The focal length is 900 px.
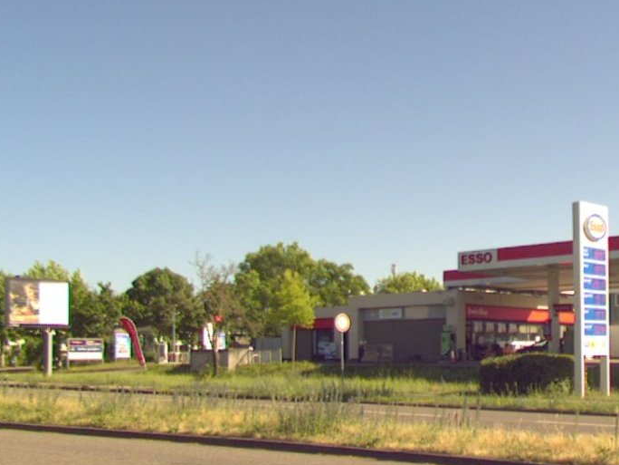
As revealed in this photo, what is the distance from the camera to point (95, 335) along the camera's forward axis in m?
70.2

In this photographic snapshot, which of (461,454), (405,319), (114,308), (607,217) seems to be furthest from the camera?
(114,308)

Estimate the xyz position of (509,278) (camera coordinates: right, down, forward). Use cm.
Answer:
(1045, 233, 4645)

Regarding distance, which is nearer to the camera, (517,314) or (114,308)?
(517,314)

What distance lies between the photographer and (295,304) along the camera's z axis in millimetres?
39994

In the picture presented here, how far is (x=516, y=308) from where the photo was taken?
56.5m

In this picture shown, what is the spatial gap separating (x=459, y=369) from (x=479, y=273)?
5733 mm

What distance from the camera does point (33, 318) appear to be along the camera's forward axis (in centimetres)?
5598

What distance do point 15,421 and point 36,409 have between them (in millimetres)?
895

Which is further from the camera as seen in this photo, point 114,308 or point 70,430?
point 114,308

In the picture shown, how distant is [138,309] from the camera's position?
238 ft

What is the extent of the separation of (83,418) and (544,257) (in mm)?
27858

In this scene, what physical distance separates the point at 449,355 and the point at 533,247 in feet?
40.1

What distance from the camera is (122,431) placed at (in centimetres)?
1536

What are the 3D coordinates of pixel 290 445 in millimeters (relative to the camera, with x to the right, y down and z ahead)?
(-255, 2875, 12529)

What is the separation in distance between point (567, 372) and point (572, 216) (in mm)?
5259

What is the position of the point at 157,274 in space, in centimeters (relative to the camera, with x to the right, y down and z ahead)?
(-1194, 336, 7519)

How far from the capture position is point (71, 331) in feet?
230

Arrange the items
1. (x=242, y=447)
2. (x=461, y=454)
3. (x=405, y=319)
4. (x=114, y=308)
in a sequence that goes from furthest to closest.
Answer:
(x=114, y=308), (x=405, y=319), (x=242, y=447), (x=461, y=454)

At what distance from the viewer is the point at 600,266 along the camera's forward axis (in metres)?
30.1

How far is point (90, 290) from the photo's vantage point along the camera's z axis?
2780 inches

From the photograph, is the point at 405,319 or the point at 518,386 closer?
the point at 518,386

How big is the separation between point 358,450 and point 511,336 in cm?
4682
